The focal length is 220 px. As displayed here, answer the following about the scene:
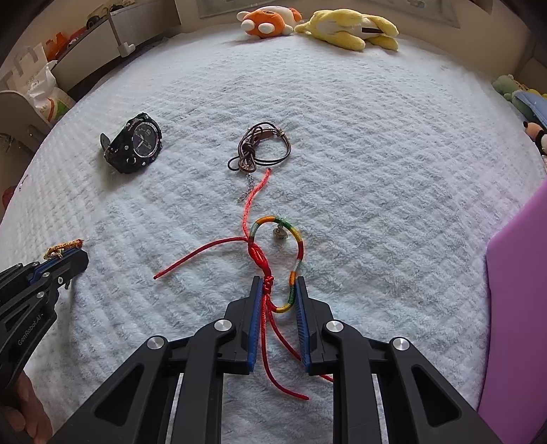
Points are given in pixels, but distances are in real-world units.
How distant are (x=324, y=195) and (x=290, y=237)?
0.04 m

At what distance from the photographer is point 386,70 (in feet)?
0.92

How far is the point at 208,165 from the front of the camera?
17.7 cm

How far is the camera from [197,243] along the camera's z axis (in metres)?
0.14

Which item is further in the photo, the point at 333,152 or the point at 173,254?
the point at 333,152

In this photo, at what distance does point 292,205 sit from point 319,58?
32.4 centimetres

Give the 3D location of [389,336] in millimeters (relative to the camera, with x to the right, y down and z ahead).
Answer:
(68, 66, 102)

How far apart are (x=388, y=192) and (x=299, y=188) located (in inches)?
2.76

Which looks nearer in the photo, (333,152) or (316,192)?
(316,192)

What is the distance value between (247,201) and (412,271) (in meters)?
0.12

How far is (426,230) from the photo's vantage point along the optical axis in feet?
0.43

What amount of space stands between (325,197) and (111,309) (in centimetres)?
18.1

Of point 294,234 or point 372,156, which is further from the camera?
point 372,156

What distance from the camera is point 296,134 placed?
0.19 metres

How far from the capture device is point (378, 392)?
0.269 feet

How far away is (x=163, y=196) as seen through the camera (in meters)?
0.17

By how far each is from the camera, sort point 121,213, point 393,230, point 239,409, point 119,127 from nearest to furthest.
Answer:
point 239,409
point 393,230
point 121,213
point 119,127

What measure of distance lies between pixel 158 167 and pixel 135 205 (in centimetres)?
4.6

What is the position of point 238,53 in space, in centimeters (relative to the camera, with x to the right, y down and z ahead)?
(-7.1, -34.4, 33.9)

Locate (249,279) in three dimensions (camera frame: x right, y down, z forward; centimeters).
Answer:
(-1.4, 3.4, 12.6)

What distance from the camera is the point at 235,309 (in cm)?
8.8

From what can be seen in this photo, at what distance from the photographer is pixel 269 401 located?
90 millimetres

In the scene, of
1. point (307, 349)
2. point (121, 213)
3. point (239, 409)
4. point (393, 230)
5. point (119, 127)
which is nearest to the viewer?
point (307, 349)
